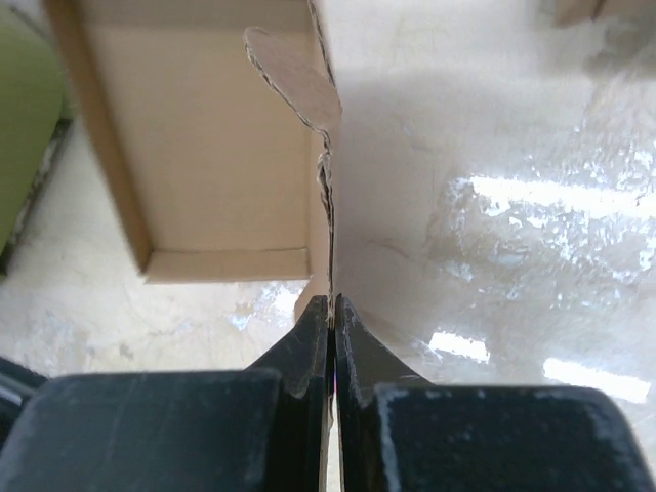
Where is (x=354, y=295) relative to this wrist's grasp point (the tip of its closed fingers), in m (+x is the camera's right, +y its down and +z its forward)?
(0.016, 0.018, 0.181)

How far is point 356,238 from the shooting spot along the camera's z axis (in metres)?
0.327

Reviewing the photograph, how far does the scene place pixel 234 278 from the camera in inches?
12.61

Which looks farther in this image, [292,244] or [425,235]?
[292,244]

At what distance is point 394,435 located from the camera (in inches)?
1.23

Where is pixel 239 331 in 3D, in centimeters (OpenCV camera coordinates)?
(-9.1, 7.5, 37.9)

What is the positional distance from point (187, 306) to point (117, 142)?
0.196 m

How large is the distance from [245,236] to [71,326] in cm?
31.0

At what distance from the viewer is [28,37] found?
1.325 feet

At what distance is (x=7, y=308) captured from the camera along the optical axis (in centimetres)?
52.7

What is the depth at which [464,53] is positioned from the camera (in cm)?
28.7

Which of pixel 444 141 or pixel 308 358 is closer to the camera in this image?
pixel 308 358

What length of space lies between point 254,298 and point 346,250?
102mm

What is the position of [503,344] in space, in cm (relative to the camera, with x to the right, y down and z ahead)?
(12.0, 6.6, 28.7)

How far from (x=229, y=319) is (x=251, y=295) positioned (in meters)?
0.036

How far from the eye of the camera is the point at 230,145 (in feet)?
0.862

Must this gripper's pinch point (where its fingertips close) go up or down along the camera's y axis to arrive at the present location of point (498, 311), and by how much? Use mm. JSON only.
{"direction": "down", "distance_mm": 24}

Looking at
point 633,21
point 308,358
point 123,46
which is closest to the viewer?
point 308,358

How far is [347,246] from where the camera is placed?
0.331 metres

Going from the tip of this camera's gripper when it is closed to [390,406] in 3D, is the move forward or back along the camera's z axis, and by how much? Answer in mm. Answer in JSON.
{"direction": "back", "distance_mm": 117}

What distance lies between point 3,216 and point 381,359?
1.826 ft

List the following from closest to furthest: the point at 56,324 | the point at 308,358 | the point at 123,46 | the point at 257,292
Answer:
the point at 308,358, the point at 123,46, the point at 257,292, the point at 56,324

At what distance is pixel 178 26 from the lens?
8.32 inches

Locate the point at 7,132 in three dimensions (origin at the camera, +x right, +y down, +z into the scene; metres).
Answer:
(-0.331, -0.120, 0.401)

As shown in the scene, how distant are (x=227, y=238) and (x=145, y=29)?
6.00 inches

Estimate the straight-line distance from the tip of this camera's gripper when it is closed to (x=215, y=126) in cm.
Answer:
16.0

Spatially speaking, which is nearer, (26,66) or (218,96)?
(218,96)
